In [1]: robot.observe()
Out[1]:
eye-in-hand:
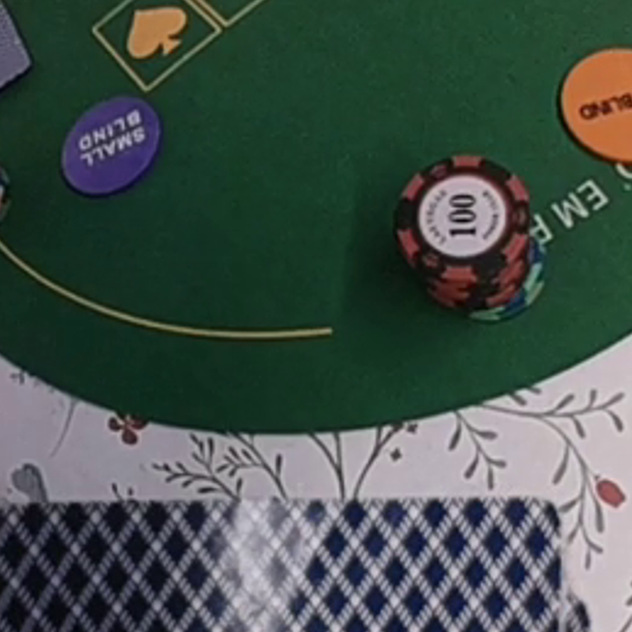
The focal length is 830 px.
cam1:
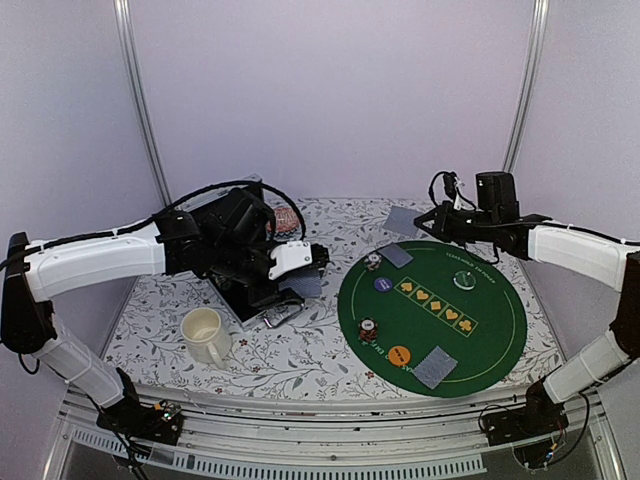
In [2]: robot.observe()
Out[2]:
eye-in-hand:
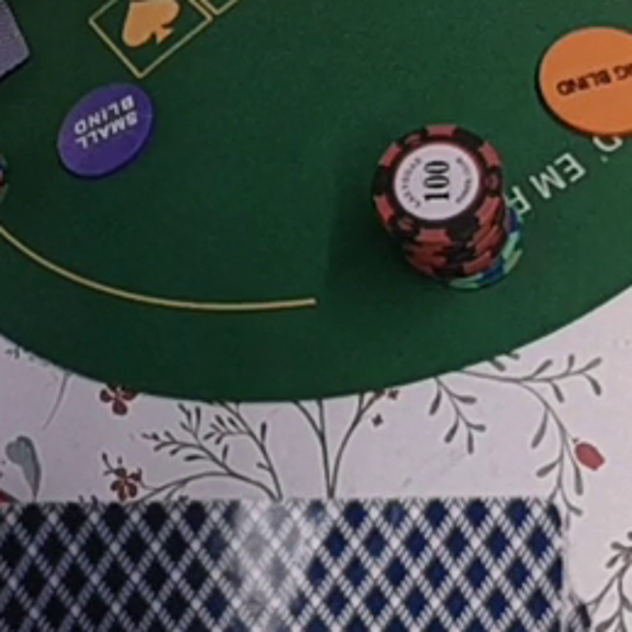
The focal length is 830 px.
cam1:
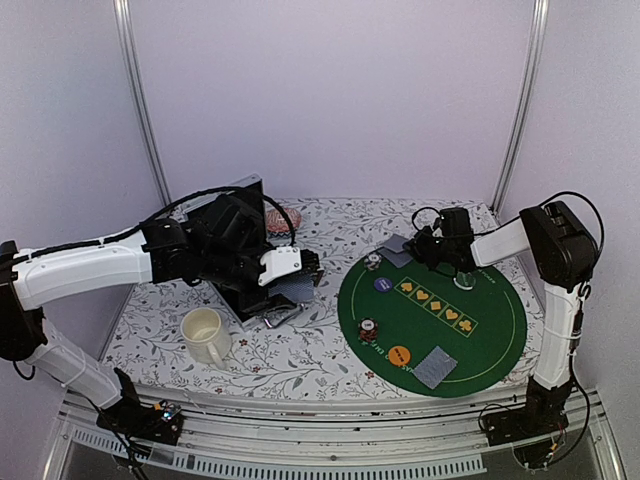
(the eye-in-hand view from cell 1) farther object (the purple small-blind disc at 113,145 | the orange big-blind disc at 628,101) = The purple small-blind disc.
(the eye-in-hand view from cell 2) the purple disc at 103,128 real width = 4.7 cm.
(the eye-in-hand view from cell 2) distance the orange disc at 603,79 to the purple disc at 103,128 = 20.8 cm.
